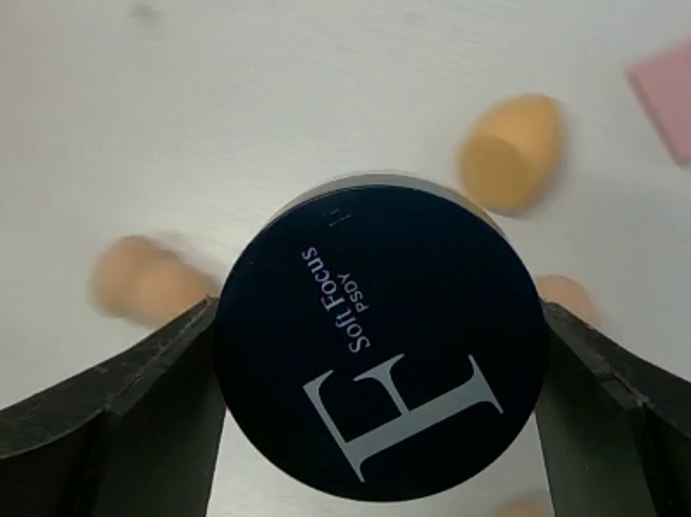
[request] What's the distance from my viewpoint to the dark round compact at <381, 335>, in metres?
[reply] The camera is 0.126 metres from the dark round compact at <381, 335>.
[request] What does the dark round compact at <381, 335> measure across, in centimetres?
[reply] I'd say 6.2 centimetres.
